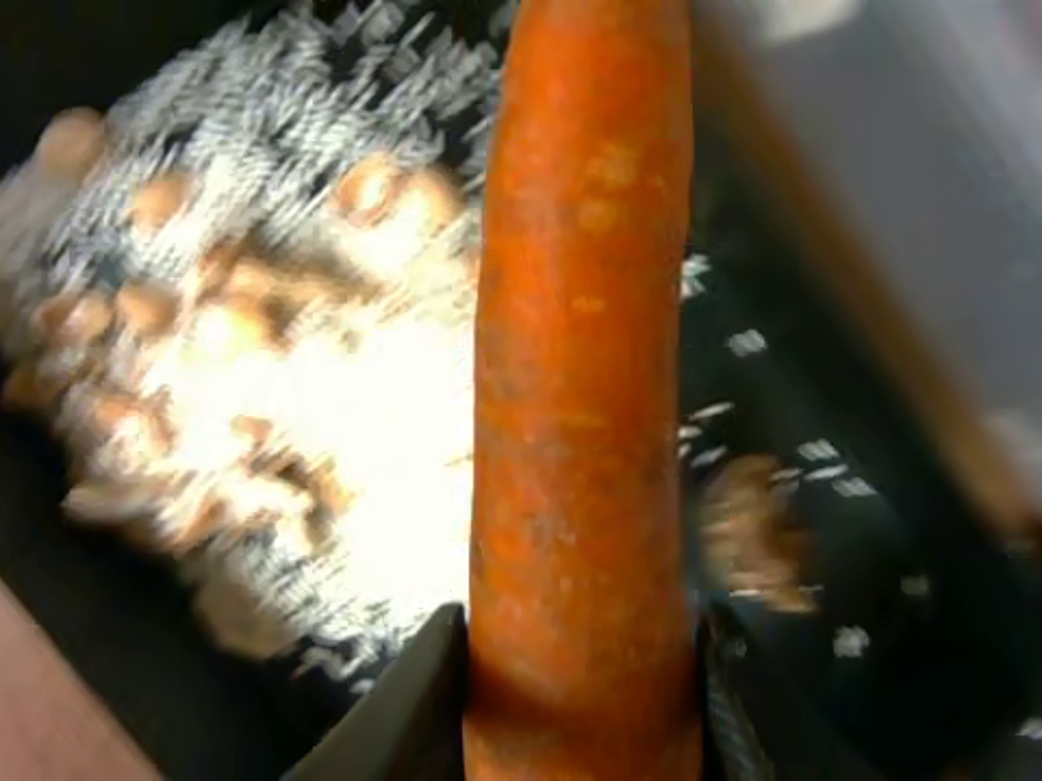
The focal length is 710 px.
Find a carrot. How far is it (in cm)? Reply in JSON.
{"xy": [582, 662], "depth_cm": 7.4}
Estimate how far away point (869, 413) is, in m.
0.201
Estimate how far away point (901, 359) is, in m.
0.202
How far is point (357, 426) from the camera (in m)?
0.178
